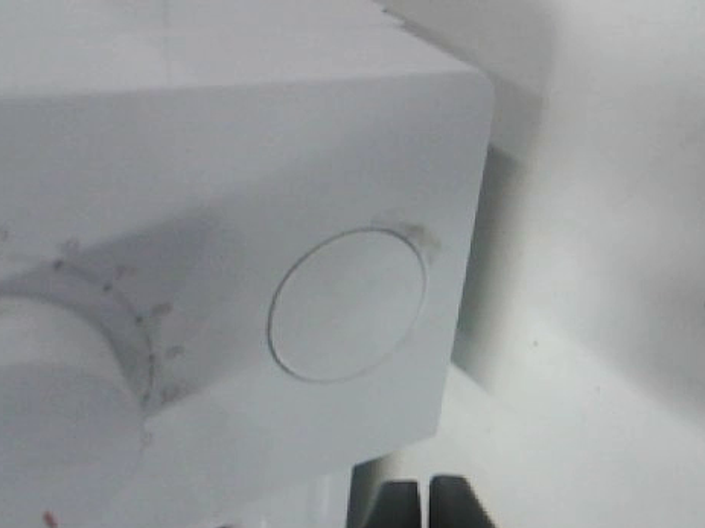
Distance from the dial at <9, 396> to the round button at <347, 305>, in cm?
About 6.2 centimeters.

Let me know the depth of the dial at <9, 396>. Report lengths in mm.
Roughly 103 millimeters from the viewpoint.

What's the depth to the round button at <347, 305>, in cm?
14.7 centimeters.

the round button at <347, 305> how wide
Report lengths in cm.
Close to 3.4 centimeters.

